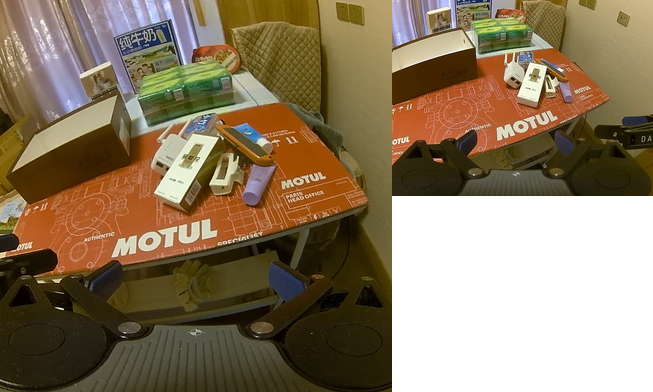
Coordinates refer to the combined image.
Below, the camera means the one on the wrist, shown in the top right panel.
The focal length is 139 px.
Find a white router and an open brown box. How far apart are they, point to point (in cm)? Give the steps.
White router: pixel (513, 75), depth ≈ 41.3 cm
Open brown box: pixel (429, 69), depth ≈ 35.0 cm
Difference across the image ≈ 25.1 cm
Depth difference = 41.3 - 35.0 = 6.3 cm
Distance = √(difference across the image² + depth difference²) = √(25.1² + 6.3²) = 25.9 cm
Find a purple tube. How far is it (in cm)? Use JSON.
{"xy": [566, 92], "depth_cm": 41.6}
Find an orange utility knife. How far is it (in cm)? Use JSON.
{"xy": [555, 71], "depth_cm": 48.1}
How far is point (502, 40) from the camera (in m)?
0.58
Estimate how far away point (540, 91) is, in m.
0.38
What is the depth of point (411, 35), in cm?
123.4
